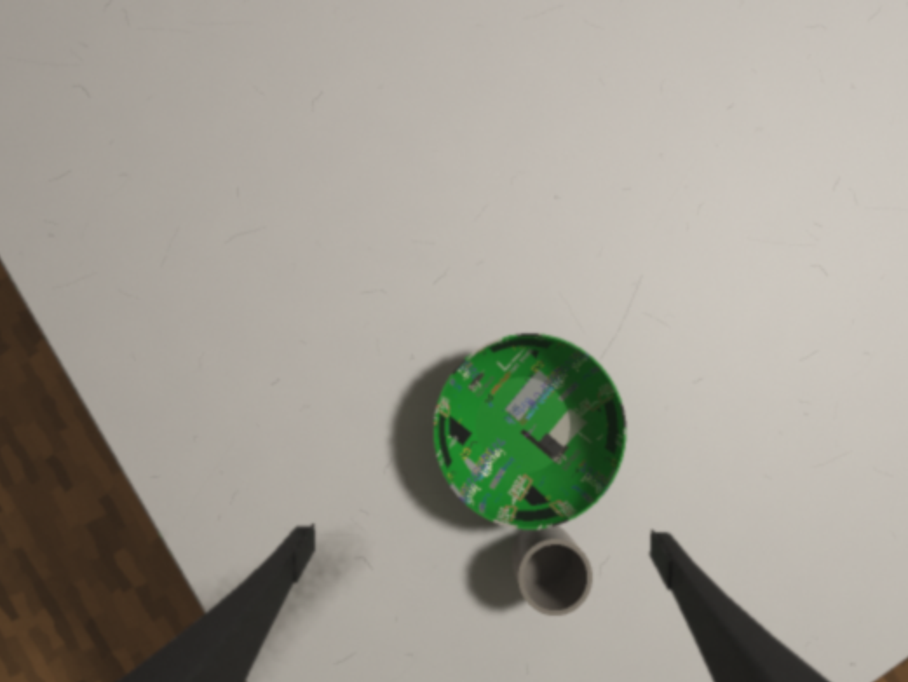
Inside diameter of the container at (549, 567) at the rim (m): 0.028 m
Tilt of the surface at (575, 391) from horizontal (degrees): 42°
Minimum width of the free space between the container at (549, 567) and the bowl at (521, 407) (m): 0.005 m
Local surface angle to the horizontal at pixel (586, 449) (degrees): 44°
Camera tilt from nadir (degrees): 3°
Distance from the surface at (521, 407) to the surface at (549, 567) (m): 0.079 m
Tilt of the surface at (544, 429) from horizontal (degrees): 0°
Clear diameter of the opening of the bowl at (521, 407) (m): 0.085 m
